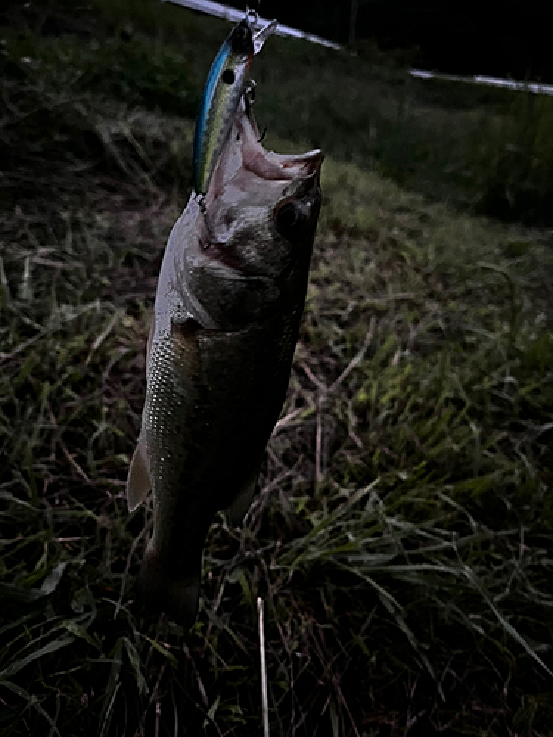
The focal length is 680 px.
Can you estimate how wide the fishing lure @ <224, 96> actually is, in inches? About 0.7 in
Need the fish @ <220, 353>'s length. In inches, please. About 11.7 in
Quick check: the fish @ <220, 353> wider than 6 in? Yes or no? No
What would the fishing lure @ <224, 96> measure tip to tip, in inches? About 3.9 in
What is the Euclidean distance between the fish @ <220, 353> and the fishing lure @ <224, 96>, in inches? About 5.4 in
distance camera the fish @ <220, 353>
In inches, please. About 15.4 in
